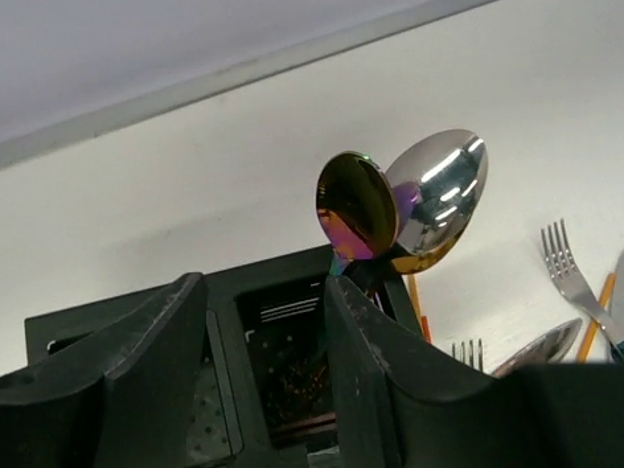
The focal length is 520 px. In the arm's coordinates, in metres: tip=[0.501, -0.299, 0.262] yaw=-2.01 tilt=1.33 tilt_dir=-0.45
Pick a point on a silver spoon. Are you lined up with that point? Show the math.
Silver spoon: at (438, 177)
Where the gripper would land if lowered straight down: (258, 395)
Gap right in the picture ≈ 0.074 m
Gap up in the picture ≈ 0.066 m
Picture right, in the arm's axes = (cos(yaw), sin(yaw)) = (cos(-2.01), sin(-2.01)) = (-0.425, -0.905)
Picture up, in the arm's axes = (-sin(yaw), cos(yaw)) = (0.905, -0.425)
Move = gap right · picture right + gap up · picture up = 0.074 · (-0.425, -0.905) + 0.066 · (0.905, -0.425) = (0.028, -0.095) m
Target = tip + move = (0.501, -0.299) + (0.028, -0.095) = (0.529, -0.394) m
Length of the move = √(0.028² + (-0.095)²) = 0.099 m
Lined up (within 0.02 m)? 0.099 ≥ 0.02, so no
